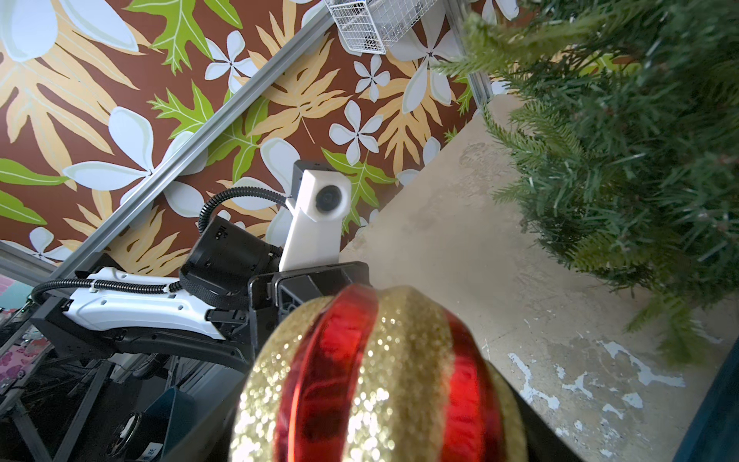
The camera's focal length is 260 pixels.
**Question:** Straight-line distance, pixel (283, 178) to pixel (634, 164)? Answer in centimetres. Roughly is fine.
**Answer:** 61

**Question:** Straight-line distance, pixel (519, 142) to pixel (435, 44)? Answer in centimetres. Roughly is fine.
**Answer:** 57

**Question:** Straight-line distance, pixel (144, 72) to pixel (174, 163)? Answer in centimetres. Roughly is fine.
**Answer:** 15

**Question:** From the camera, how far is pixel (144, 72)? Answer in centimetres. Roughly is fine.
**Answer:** 46

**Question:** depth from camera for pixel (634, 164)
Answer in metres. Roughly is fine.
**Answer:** 0.16

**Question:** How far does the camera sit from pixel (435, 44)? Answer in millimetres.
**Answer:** 671

